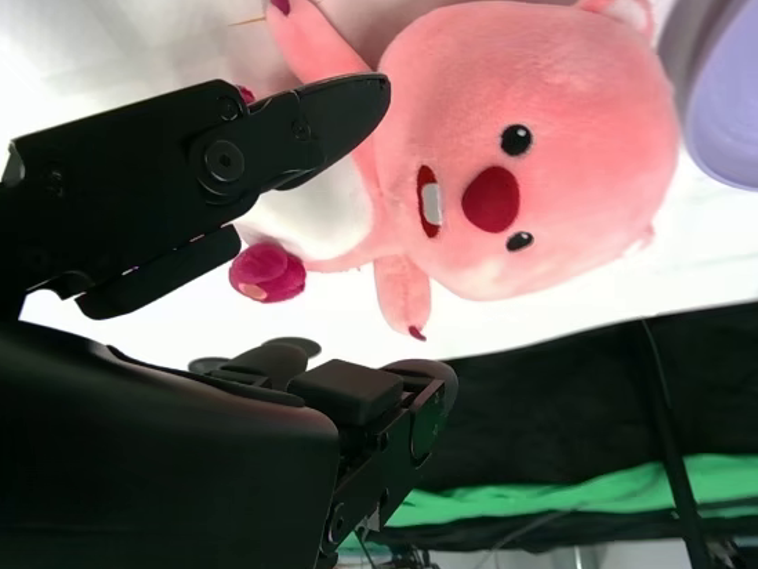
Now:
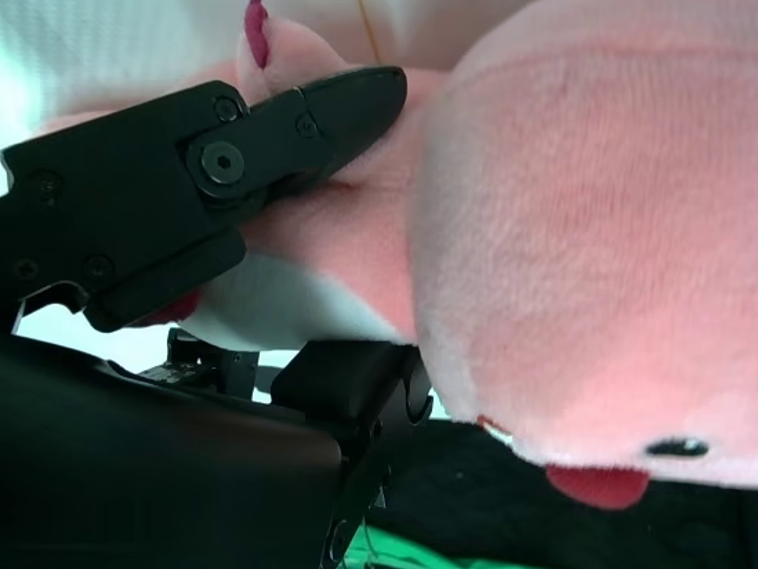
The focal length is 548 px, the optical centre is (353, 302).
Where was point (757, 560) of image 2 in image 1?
[665, 441]
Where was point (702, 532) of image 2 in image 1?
[625, 430]
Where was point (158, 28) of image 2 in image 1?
hidden
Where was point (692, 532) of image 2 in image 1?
[618, 431]
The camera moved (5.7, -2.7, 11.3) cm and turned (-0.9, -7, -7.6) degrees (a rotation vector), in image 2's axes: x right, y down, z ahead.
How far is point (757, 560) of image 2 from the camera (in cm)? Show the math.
Match in image 1: (665, 441)
Lens distortion: small
Without the rotation = (665, 441) rotated by (0.9, 7, 7.6) degrees = (736, 490)
Disparity in y = 490 - 560 = -70 px
Pixels from centre = 490 - 302 = 188 px
Depth = (focal length * move down - pixels from centre * move ahead) / disparity = (548 * (-2.7) - 188 * 11.3) / (-70) = (-1479.6 - 2124.4) / (-70) = -3604 / (-70) = 51.5 cm
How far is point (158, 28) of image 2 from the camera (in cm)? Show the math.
Match in image 1: hidden, so can't triangulate
Depth ≈ 13.4 cm
